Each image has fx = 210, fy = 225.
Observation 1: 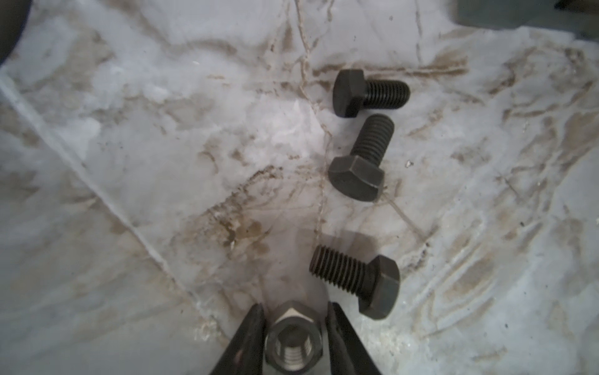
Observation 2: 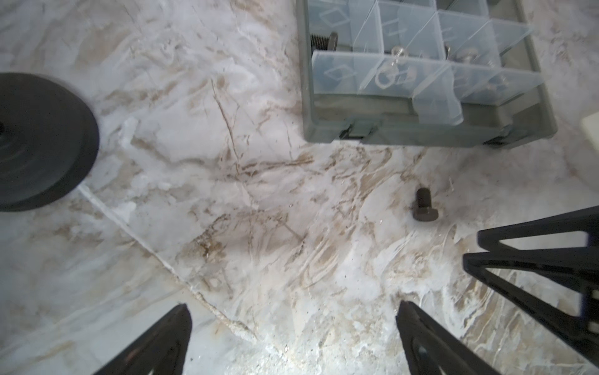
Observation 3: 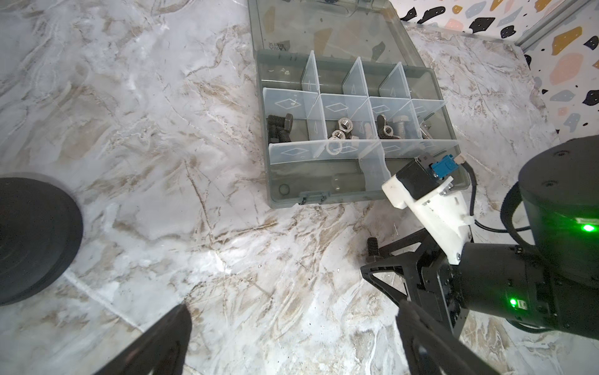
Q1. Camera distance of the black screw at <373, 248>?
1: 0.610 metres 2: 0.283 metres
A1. 2

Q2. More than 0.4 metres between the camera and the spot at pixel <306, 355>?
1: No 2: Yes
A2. 1

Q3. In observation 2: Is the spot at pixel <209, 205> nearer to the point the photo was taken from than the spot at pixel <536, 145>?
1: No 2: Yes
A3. 2

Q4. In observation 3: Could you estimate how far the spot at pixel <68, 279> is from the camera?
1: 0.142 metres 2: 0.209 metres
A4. 2

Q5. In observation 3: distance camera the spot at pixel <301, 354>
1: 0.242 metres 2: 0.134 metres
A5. 1

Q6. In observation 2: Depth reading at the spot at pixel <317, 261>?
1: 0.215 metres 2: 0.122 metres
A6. 1

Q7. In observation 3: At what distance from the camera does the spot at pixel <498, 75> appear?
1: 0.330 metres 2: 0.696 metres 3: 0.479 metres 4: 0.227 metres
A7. 3

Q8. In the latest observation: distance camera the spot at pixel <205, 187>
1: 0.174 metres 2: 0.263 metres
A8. 2

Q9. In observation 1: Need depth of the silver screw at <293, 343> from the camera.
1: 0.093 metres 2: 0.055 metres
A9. 1

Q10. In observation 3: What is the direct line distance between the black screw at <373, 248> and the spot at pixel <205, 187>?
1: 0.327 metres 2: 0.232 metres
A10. 2

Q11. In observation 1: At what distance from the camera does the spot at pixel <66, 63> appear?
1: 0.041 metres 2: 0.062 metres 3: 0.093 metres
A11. 3

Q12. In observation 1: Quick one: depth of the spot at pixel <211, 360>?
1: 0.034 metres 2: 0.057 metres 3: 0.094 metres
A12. 3

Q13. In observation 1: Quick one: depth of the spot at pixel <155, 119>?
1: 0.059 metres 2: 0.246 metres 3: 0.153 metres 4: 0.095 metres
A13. 4

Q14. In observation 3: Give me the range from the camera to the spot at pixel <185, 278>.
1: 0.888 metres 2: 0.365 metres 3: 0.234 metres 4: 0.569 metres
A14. 3

